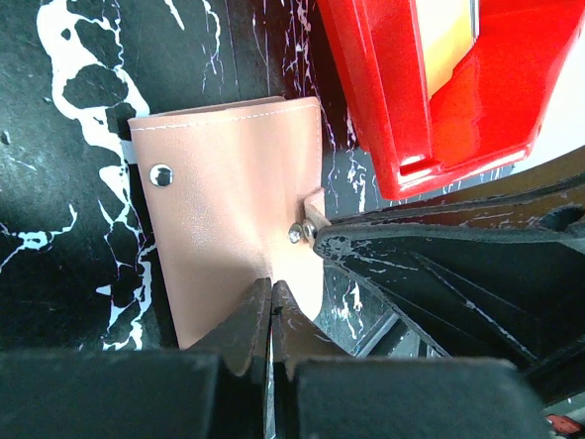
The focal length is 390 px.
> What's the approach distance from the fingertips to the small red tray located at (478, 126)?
8.4 cm ahead.
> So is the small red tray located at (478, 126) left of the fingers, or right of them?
Right, that's it.
